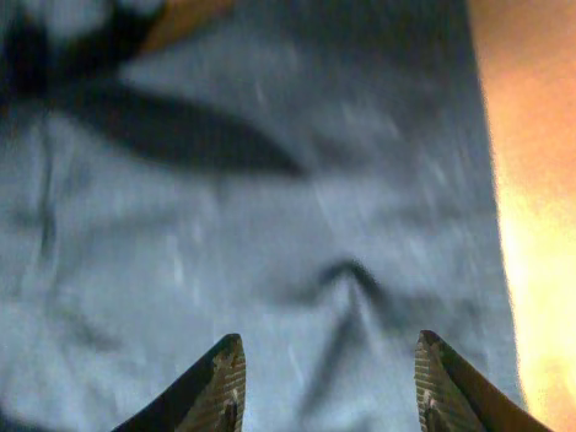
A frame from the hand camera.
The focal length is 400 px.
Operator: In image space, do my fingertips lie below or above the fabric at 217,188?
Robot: below
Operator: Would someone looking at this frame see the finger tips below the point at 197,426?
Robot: no
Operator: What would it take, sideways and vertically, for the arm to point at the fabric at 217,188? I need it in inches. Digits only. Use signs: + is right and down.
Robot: [-1.9, -0.5]
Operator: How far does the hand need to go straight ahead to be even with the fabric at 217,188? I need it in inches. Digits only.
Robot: 3.5
